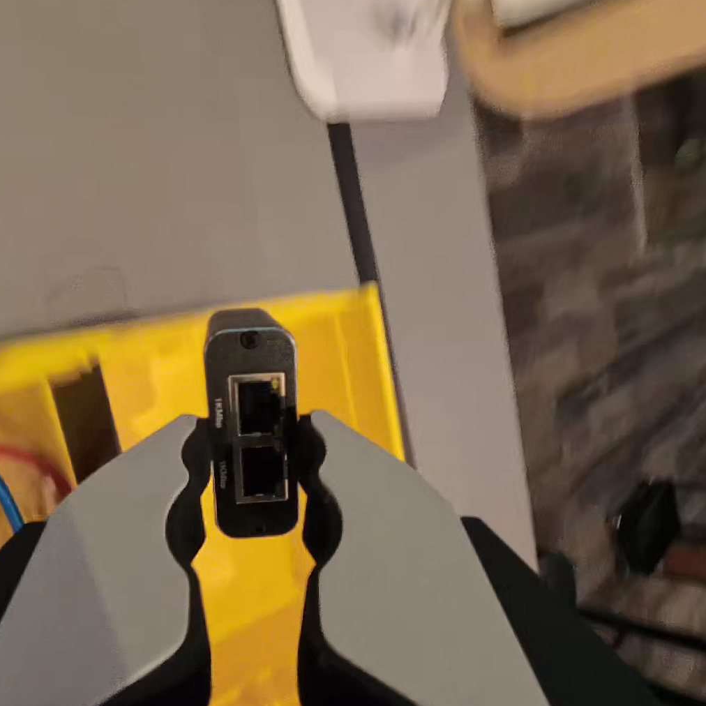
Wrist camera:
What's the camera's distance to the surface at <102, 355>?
About 8.3 inches.
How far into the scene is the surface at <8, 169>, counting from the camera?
10.8 inches from the camera.
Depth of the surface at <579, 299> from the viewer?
The surface at <579, 299> sits about 89.4 inches away.
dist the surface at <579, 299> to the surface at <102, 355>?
The distance is about 88.5 inches.
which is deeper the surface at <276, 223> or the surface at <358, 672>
The surface at <276, 223> is farther.
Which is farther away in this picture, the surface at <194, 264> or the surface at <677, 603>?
The surface at <677, 603> lies farther out.
